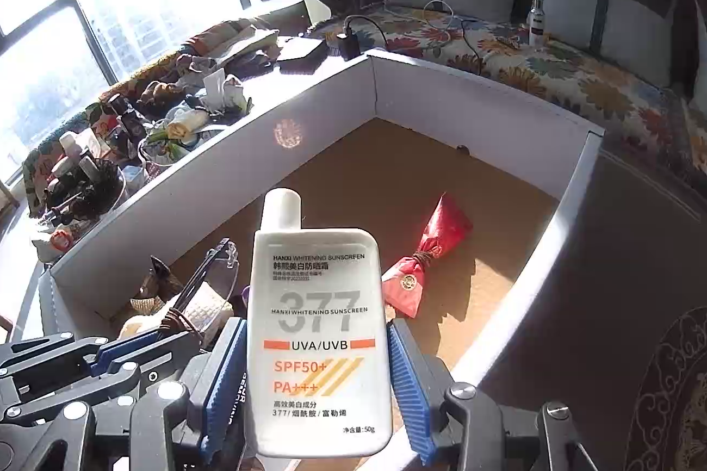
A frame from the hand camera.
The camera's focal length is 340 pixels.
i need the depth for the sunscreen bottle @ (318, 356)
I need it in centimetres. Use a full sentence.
The camera sees the sunscreen bottle @ (318, 356) at a depth of 10.2 centimetres.
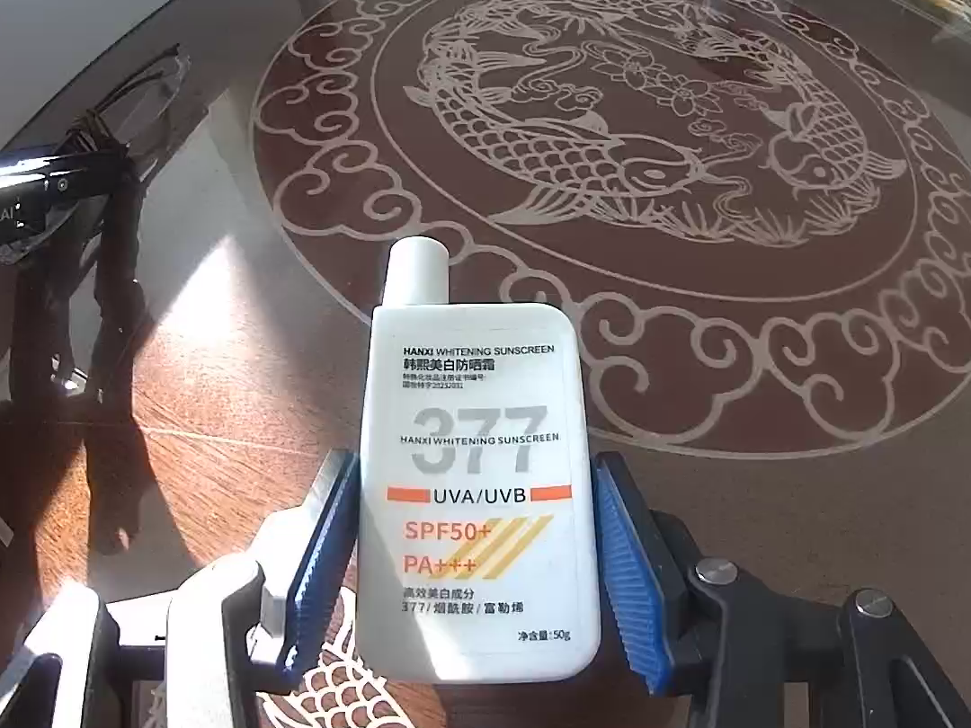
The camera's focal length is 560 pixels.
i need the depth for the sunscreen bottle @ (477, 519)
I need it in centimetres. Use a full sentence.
The camera sees the sunscreen bottle @ (477, 519) at a depth of 10.1 centimetres.
